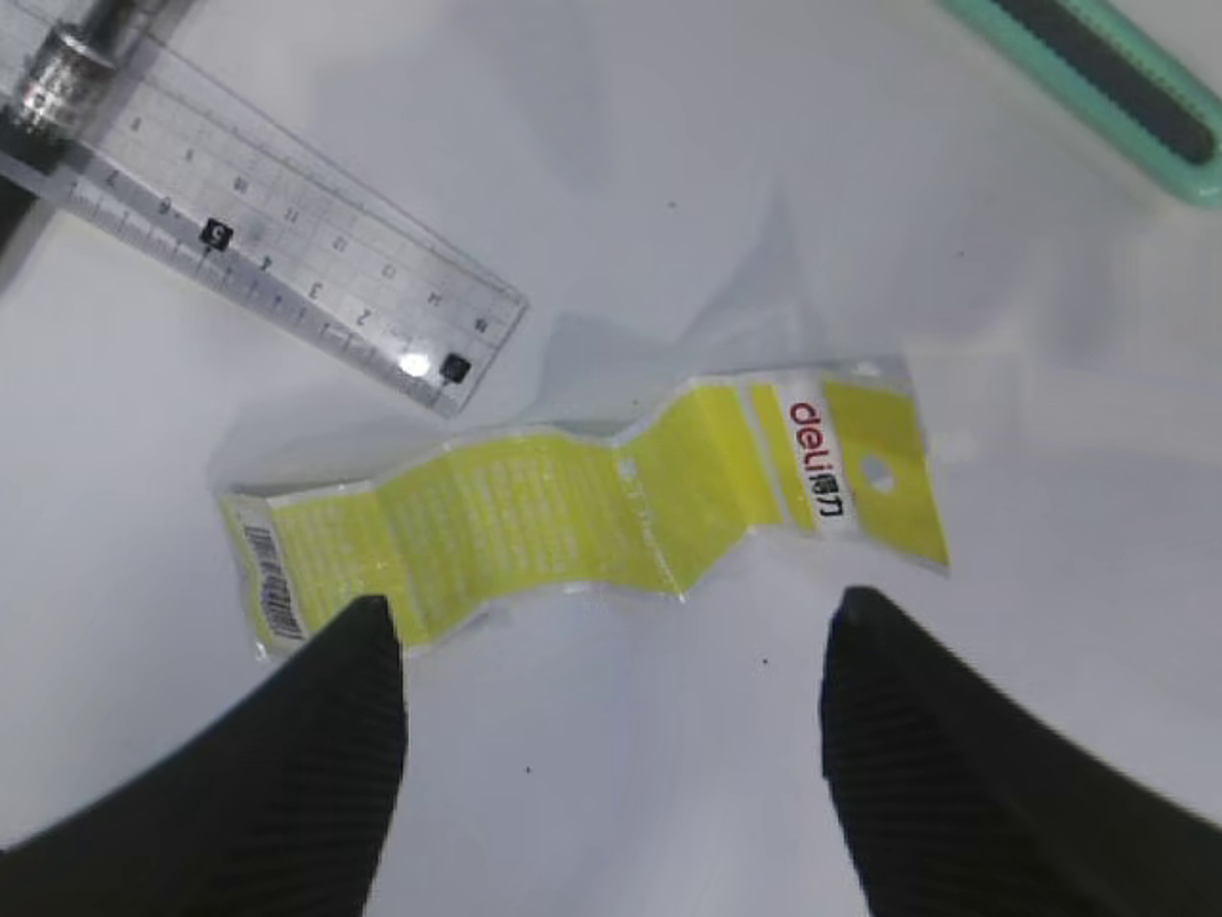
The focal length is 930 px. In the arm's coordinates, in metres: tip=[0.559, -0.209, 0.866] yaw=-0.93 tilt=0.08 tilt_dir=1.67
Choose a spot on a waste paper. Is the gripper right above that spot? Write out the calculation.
Waste paper: pixel (594, 505)
Where the gripper would land: (621, 449)
Offset right in the image: about -0.006 m
Offset up in the image: about -0.014 m
Image right, in the arm's axes = (cos(yaw), sin(yaw)) = (cos(-0.93), sin(-0.93)) = (0.598, -0.802)
Image up, in the arm's axes = (-sin(yaw), cos(yaw)) = (0.802, 0.598)
Move = offset right * image right + offset up * image up = -0.006 * (0.598, -0.802) + (-0.014) * (0.802, 0.598) = (-0.015, -0.004) m
Target = tip + move = (0.559, -0.209) + (-0.015, -0.004) = (0.544, -0.213) m
Distance to move = sqrt((-0.015)^2 + (-0.004)^2) = 0.016 m
Lined up (within 0.02 m)? 0.016 < 0.02, so yes
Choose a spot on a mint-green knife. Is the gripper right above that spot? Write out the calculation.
Mint-green knife: pixel (1117, 98)
Where the gripper would land: (621, 449)
Offset right in the image: about 0.085 m
Offset up in the image: about 0.060 m
Image right, in the arm's axes = (cos(yaw), sin(yaw)) = (cos(-0.93), sin(-0.93)) = (0.598, -0.802)
Image up, in the arm's axes = (-sin(yaw), cos(yaw)) = (0.802, 0.598)
Move = offset right * image right + offset up * image up = 0.085 * (0.598, -0.802) + 0.060 * (0.802, 0.598) = (0.099, -0.032) m
Target = tip + move = (0.559, -0.209) + (0.099, -0.032) = (0.658, -0.241) m
Distance to move = sqrt(0.099^2 + (-0.032)^2) = 0.104 m
Lined up (within 0.02 m)? 0.104 >= 0.02, so no
